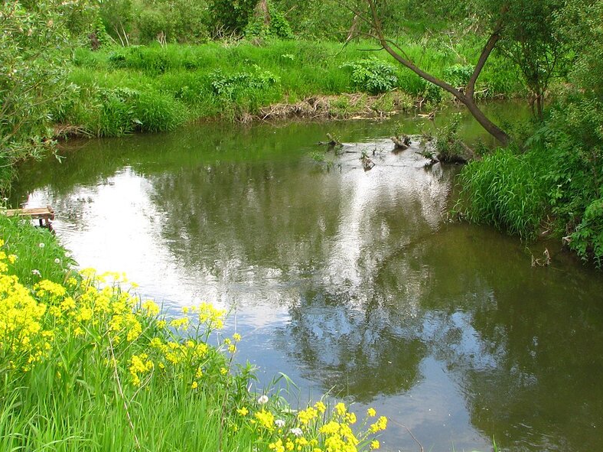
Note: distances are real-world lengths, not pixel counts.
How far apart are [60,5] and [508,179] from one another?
26.6 ft

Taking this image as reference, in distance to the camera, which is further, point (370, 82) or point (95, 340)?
point (370, 82)

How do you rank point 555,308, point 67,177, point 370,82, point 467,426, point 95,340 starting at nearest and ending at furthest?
point 95,340, point 467,426, point 555,308, point 67,177, point 370,82

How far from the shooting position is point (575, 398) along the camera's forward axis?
7.26 m

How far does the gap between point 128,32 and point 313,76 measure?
10573 millimetres

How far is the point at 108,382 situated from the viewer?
15.9 feet

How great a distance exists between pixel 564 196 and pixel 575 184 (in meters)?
0.36

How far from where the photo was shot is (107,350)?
5.30m

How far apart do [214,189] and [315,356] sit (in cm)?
875

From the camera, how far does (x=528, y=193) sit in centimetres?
1222

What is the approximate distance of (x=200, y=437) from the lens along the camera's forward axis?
4.35 metres

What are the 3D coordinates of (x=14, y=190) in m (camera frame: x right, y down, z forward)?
(-6.53, -0.81, 16.90)

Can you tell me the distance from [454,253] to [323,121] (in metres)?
14.7

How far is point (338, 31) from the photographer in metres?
15.9

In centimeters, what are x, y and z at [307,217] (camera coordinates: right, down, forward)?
(12, -16, 1398)

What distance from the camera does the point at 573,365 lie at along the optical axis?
26.1 feet

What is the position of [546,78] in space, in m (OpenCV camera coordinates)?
(4.99, -3.01, 14.41)

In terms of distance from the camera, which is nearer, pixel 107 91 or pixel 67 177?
pixel 67 177

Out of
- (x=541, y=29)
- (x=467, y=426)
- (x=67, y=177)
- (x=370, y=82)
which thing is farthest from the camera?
(x=370, y=82)

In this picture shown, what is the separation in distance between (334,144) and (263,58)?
8.98 m

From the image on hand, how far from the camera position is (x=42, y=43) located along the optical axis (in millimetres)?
7265

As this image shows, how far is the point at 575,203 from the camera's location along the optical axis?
11199 millimetres

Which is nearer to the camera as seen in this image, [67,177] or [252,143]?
[67,177]
